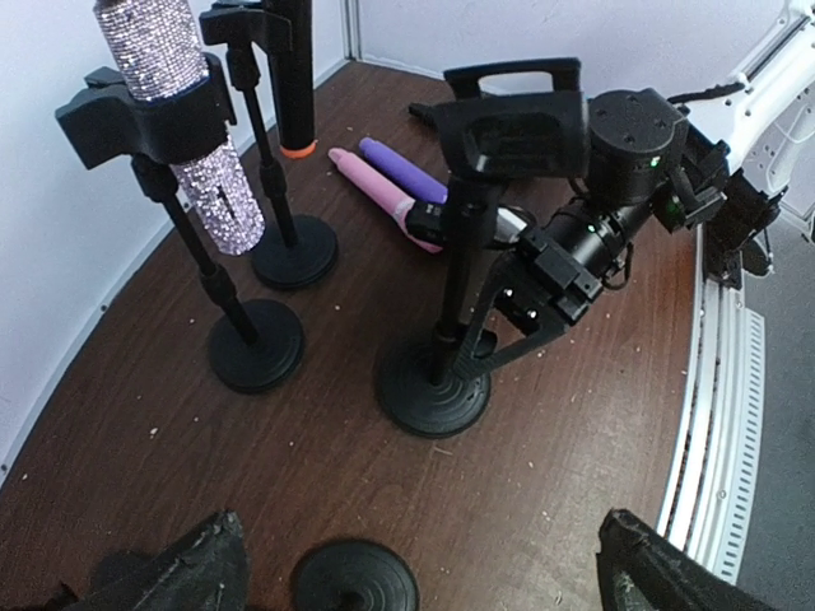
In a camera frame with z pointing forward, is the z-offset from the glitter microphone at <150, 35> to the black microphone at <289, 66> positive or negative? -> positive
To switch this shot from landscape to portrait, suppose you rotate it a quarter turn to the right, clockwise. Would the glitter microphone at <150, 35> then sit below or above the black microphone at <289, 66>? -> above
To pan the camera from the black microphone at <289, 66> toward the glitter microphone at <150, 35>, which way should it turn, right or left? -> left
